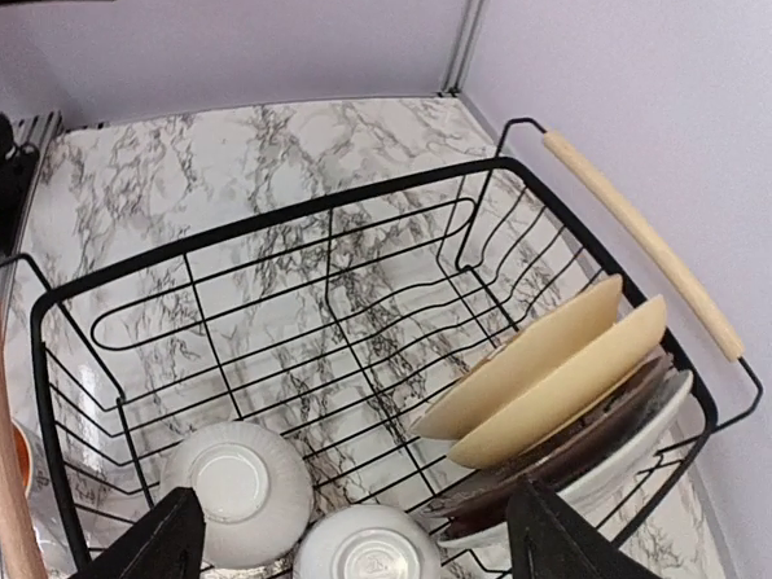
The way the tan bird plate seen at 552,340 must go, vertically in the frame, to land at the bowl seen at 246,476 is down.
The horizontal direction the tan bird plate seen at 552,340 must move in the image to reach the bowl seen at 246,476 is left.
